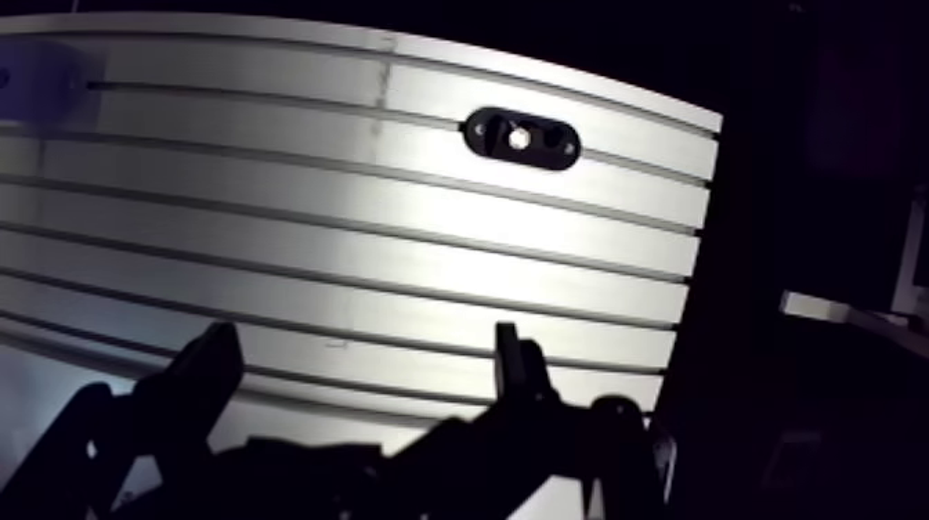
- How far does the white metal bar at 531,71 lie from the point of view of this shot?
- Looks like 44.3 centimeters.
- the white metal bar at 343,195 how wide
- Approximately 3.8 centimeters.
